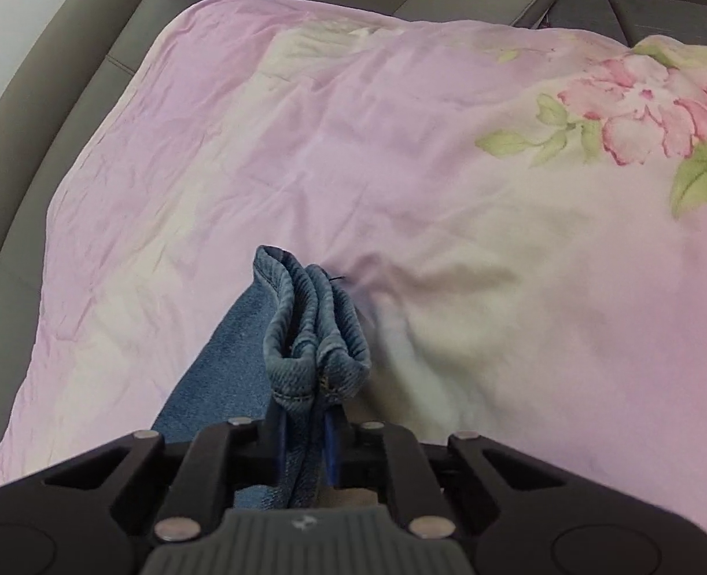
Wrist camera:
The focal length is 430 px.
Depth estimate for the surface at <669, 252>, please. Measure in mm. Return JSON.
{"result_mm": 136}
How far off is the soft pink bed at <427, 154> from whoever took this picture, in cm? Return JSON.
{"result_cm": 26.1}
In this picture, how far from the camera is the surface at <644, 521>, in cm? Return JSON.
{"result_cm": 5.2}
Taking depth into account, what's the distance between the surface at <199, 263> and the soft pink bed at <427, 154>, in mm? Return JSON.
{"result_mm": 266}
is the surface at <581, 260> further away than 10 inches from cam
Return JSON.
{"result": false}
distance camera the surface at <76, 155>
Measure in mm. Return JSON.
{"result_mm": 941}
